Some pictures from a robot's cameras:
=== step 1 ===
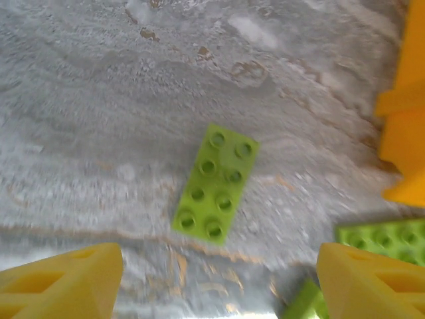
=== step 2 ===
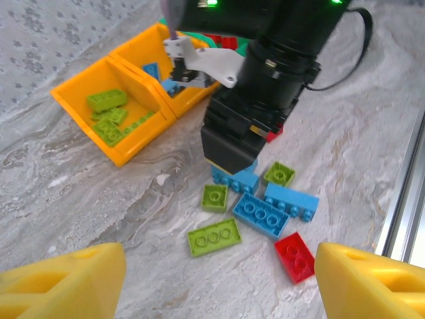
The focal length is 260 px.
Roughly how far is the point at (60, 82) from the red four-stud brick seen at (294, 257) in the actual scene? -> About 592 mm
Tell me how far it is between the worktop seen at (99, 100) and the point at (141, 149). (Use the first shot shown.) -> About 38 mm
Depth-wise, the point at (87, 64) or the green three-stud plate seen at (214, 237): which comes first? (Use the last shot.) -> The green three-stud plate seen at (214, 237)
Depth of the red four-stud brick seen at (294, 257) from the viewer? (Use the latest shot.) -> About 288 mm
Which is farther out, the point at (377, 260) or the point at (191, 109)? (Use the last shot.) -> The point at (191, 109)
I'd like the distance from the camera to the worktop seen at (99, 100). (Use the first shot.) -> About 151 mm
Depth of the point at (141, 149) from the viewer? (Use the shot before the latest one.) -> About 153 mm
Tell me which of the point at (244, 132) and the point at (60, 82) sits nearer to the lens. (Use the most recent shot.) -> The point at (244, 132)
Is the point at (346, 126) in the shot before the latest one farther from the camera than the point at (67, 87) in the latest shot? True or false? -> False
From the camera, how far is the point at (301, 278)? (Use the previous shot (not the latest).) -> About 161 mm
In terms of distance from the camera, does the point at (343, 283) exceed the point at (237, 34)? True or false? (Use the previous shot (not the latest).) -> False
